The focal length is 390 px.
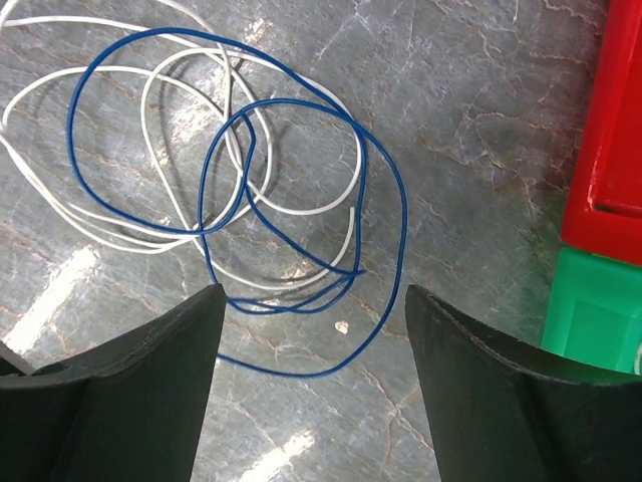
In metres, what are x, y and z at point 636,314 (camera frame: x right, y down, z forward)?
(0.102, 0.023, 0.125)

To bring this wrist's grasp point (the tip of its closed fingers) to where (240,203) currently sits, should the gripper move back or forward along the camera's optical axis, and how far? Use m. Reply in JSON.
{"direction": "forward", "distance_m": 0.027}

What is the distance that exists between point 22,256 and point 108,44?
114mm

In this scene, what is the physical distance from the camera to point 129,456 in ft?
0.249

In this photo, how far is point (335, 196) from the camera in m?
0.171

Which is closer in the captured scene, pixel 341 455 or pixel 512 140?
pixel 512 140

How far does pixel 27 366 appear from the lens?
8.58 inches

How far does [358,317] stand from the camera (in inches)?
7.44

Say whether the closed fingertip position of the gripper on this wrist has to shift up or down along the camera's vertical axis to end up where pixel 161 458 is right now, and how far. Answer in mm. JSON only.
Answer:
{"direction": "down", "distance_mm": 29}

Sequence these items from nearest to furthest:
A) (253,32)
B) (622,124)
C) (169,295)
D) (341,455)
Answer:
(622,124) → (253,32) → (169,295) → (341,455)

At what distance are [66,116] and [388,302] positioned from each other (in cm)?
16.7

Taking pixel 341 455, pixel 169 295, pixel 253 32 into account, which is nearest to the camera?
pixel 253 32

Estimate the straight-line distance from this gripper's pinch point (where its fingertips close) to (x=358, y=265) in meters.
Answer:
0.039

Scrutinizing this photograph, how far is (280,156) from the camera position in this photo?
0.551 ft

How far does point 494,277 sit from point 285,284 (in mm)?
96

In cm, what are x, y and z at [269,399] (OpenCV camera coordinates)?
(-2.7, 8.4, 20.9)

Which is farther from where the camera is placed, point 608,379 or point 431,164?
point 431,164

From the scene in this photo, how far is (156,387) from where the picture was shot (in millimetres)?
88

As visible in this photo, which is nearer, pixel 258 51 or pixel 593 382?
pixel 593 382

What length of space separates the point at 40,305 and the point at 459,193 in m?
0.216

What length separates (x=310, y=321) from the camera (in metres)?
0.192

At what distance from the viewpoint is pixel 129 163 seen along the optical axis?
0.574ft

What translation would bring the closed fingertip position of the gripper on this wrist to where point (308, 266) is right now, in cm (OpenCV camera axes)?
(-0.3, -0.9, 3.4)

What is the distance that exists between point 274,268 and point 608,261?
130 mm

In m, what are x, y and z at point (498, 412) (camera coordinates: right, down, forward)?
(0.034, 0.033, 0.074)

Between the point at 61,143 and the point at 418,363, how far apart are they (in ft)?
0.583

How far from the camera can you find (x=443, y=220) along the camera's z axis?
17.0cm
